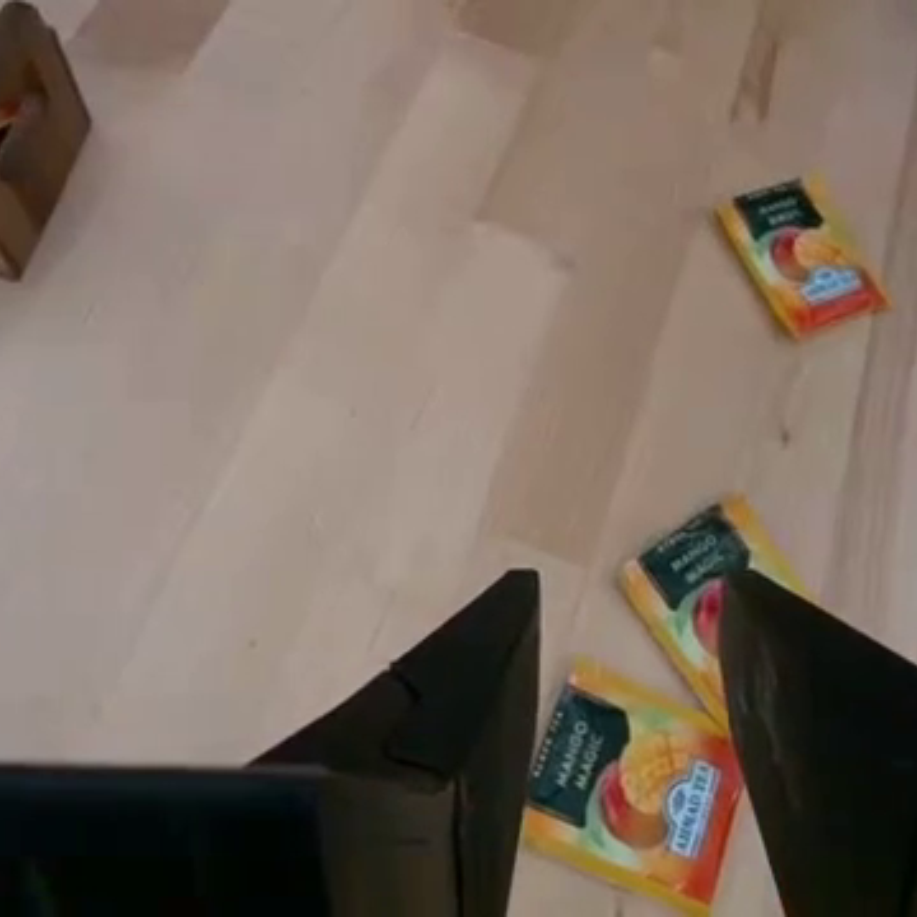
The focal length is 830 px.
- forward gap from the jaw tips along the tool axis to the orange mango packet at (635, 767) (centimeters): 14.1
- shift to point the jaws at the orange mango packet at (635, 767) (centimeters; count right and up as positive): (+2.6, -14.5)
